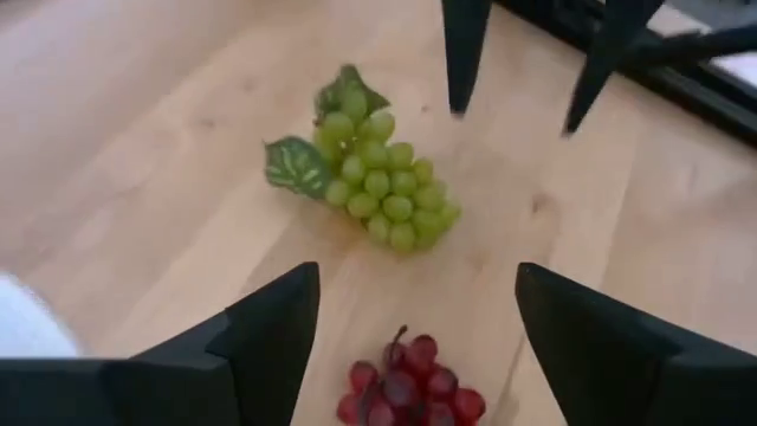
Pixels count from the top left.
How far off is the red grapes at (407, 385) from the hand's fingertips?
130 mm.
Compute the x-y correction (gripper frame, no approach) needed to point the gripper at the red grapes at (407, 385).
Right by 4 mm, then down by 107 mm.
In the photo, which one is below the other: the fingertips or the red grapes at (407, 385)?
The red grapes at (407, 385).
